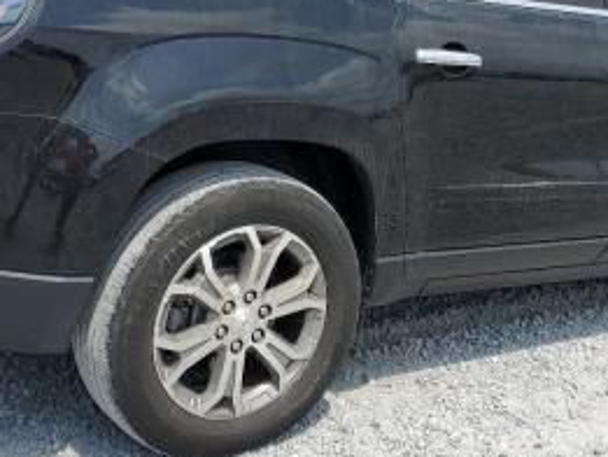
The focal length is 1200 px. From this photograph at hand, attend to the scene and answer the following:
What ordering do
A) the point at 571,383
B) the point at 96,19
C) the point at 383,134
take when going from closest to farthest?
the point at 96,19, the point at 383,134, the point at 571,383

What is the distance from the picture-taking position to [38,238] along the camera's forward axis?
2.90m

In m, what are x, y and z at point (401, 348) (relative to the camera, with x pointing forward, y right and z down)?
(4.18, 0.34, 0.41)

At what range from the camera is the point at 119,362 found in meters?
3.04

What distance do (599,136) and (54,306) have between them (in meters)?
1.87

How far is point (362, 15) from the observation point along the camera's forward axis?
10.7ft

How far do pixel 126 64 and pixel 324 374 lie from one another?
3.56 ft

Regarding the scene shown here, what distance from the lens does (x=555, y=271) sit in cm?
403

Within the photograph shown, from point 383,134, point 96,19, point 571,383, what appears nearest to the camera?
point 96,19

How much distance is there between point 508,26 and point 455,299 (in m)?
1.41

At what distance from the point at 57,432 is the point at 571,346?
6.28 ft

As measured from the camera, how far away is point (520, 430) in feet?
12.0

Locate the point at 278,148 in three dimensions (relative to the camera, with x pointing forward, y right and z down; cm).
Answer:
(334, -7, -22)

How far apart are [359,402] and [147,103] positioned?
1313 millimetres

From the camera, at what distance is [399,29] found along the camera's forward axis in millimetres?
3314

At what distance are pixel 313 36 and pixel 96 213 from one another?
2.44 ft

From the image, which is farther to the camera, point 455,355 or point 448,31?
point 455,355

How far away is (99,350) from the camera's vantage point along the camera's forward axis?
3035 mm

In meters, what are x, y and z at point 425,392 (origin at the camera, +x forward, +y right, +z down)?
(3.85, 0.38, 0.52)

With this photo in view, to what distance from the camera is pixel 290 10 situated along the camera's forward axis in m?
3.12

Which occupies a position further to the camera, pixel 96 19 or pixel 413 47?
pixel 413 47

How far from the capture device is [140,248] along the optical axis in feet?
9.79

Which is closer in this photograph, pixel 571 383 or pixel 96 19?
pixel 96 19
